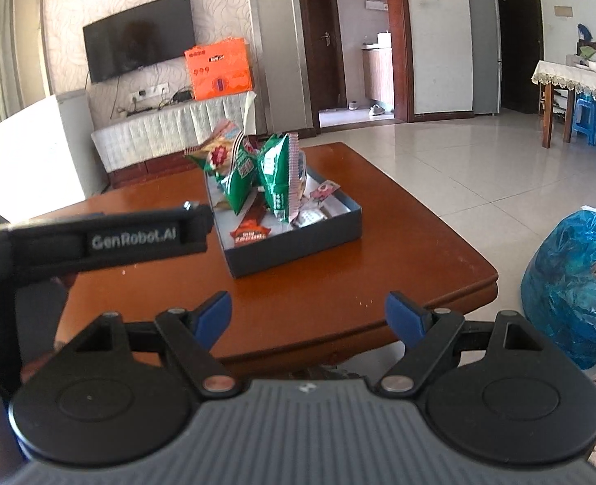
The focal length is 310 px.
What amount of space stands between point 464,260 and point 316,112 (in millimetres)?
2355

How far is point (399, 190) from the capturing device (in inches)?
17.73

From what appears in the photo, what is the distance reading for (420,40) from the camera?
2.132 m

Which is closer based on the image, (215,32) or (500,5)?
(215,32)

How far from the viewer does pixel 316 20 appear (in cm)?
289.9

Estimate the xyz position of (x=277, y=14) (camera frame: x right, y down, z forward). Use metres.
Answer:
(-0.176, -1.725, 1.829)

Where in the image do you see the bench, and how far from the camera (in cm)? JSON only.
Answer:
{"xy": [407, 236], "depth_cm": 34.4}

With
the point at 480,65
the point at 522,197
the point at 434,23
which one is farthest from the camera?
the point at 480,65

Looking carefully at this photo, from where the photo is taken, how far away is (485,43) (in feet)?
7.247

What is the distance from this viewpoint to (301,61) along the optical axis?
6.829 feet

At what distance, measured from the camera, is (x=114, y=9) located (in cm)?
149.5

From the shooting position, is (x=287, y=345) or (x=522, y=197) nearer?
(x=287, y=345)

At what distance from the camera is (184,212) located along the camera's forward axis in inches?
4.62

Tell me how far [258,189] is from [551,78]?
2.494 m

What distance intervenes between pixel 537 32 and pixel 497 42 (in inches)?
41.79

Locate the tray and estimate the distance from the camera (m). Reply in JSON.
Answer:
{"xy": [296, 248], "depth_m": 0.328}

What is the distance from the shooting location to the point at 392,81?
2807 millimetres

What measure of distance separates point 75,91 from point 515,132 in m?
3.713

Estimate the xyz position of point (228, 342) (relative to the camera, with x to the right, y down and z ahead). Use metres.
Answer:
(-0.061, 0.088, 0.251)
